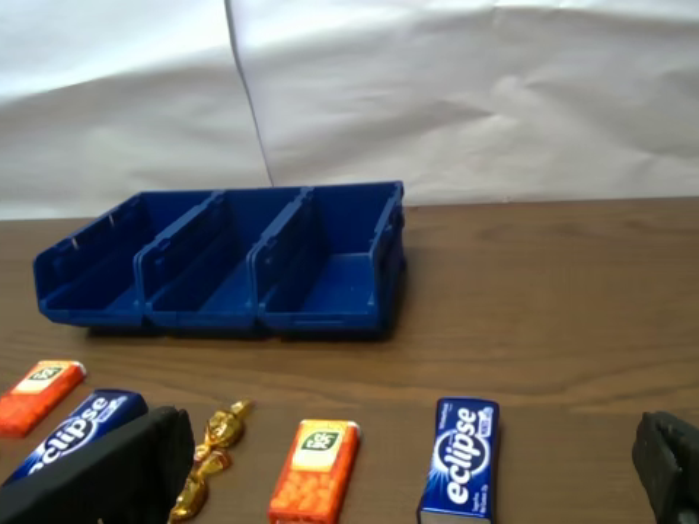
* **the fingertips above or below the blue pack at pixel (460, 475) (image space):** above
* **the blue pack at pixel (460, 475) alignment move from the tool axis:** 0.021 meters to the right; 0.143 meters down
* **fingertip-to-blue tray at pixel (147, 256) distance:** 0.370 meters
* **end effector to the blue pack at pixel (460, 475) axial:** 0.097 meters
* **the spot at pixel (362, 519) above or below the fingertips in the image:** below
